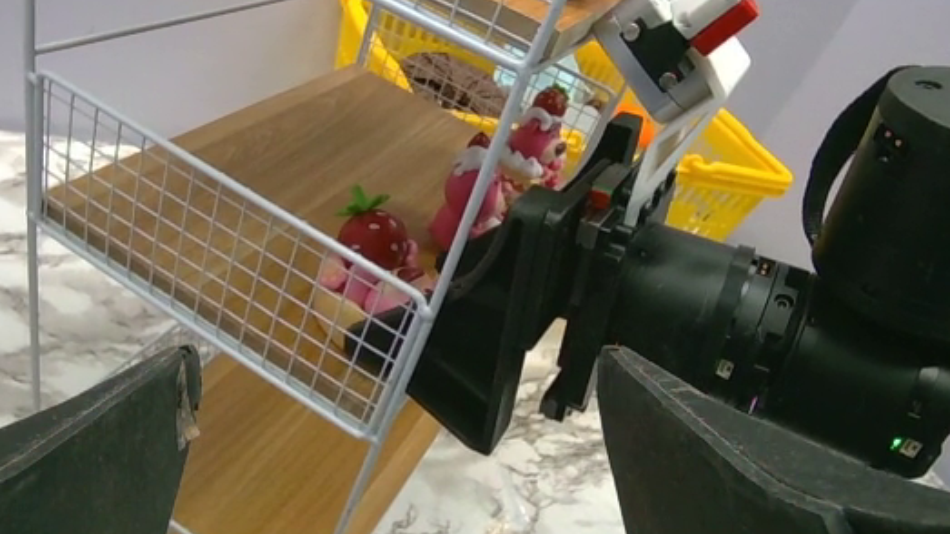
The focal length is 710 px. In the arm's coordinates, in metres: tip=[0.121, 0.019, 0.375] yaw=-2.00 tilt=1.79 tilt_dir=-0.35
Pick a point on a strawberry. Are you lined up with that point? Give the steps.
Strawberry: at (371, 231)
Spot straight below the gripper: below the image
Offset right in the image ≈ 0.004 m
Offset up in the image ≈ 0.150 m
Image right, in the arm's axes = (cos(yaw), sin(yaw)) = (cos(-2.00), sin(-2.00)) = (-0.416, -0.909)
Image up, in the arm's axes = (-sin(yaw), cos(yaw)) = (0.909, -0.416)
Move = offset right · image right + offset up · image up = 0.004 · (-0.416, -0.909) + 0.150 · (0.909, -0.416) = (0.135, -0.066) m
New position = tip + move = (0.121, 0.019) + (0.135, -0.066) = (0.256, -0.047) m
Distance to move = √(0.135² + (-0.066)²) = 0.150 m
Lined up (within 0.02 m)? 0.150 ≥ 0.02, so no
